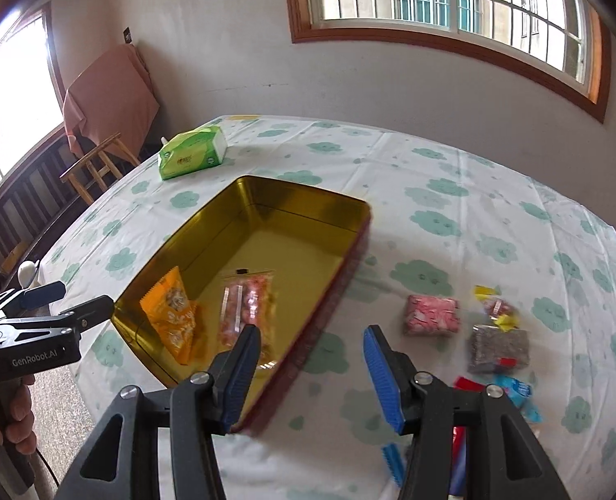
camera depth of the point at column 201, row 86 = 141.2 centimetres
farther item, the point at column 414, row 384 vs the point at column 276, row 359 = The point at column 276, row 359
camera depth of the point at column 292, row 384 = 18.1 centimetres
